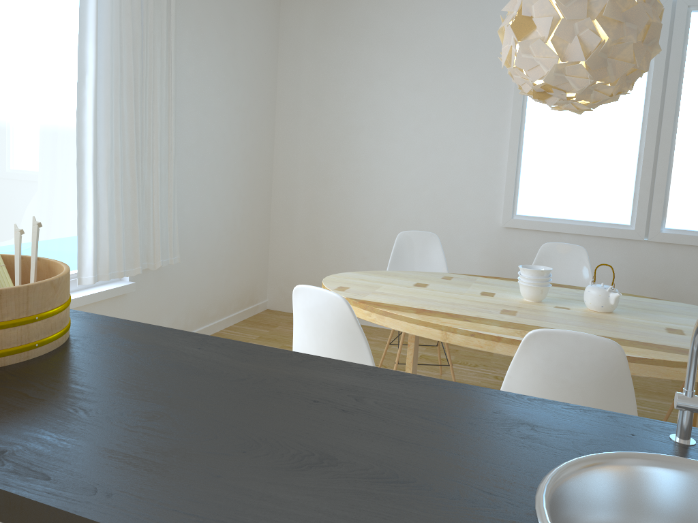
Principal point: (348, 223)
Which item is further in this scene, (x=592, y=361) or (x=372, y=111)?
(x=372, y=111)

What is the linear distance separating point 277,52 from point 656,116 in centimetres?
282

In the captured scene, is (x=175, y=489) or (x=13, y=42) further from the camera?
(x=13, y=42)

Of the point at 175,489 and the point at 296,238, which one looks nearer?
the point at 175,489

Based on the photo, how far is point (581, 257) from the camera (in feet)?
11.7

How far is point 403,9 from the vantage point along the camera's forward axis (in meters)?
4.49

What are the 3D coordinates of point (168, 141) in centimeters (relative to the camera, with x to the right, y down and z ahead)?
(-107, -49, 359)

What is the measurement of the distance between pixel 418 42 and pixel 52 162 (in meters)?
2.68

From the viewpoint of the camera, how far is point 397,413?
37.6 inches

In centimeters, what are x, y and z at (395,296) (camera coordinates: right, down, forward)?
(21, 33, 272)

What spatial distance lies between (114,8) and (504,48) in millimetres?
1950

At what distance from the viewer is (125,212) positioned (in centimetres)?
323

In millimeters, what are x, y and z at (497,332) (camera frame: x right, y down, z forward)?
(551, 406, 2242)

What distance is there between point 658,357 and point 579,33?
120 centimetres

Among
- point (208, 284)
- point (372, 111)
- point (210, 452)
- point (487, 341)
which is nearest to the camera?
point (210, 452)

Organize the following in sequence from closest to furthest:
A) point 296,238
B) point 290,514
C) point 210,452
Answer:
point 290,514, point 210,452, point 296,238

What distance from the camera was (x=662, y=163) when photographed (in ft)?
12.9

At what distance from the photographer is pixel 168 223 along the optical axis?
12.0ft

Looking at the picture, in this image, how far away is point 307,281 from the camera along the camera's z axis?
4961 millimetres

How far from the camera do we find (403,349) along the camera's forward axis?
4.28 metres

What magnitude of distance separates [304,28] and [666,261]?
3.15 metres

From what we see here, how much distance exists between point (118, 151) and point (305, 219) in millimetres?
2002

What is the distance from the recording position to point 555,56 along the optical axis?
2.29m
